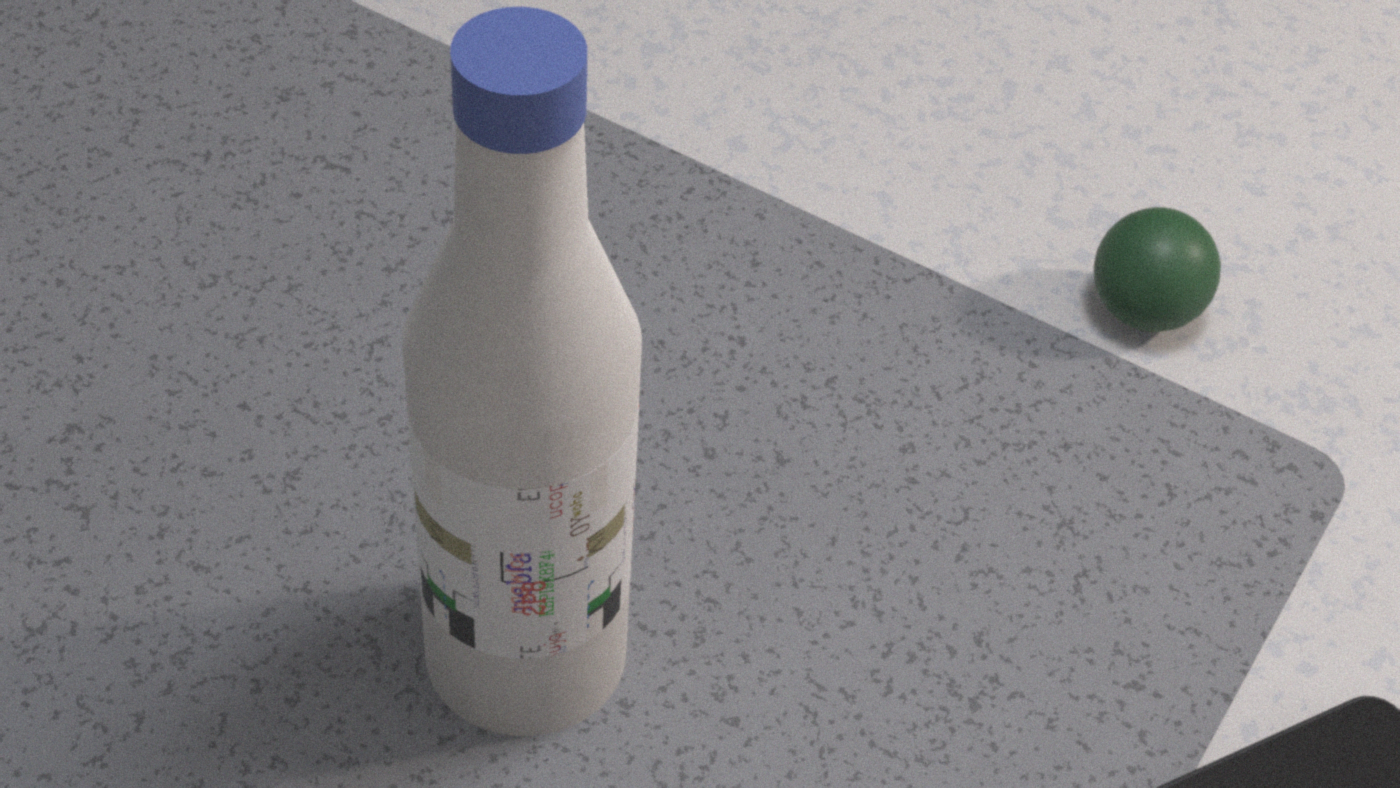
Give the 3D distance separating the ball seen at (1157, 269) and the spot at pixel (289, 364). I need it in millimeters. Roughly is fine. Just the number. 291
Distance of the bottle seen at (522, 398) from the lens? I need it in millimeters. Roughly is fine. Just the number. 513
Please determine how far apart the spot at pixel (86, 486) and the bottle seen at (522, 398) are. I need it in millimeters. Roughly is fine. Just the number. 221
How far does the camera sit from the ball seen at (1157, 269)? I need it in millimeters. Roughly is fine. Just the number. 712
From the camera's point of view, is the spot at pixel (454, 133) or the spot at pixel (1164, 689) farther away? spot at pixel (454, 133)
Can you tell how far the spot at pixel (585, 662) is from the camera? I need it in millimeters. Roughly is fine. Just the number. 603
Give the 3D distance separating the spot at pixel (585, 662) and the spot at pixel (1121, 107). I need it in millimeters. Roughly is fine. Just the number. 346
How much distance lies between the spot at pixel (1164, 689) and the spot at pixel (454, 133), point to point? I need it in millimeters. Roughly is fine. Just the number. 330
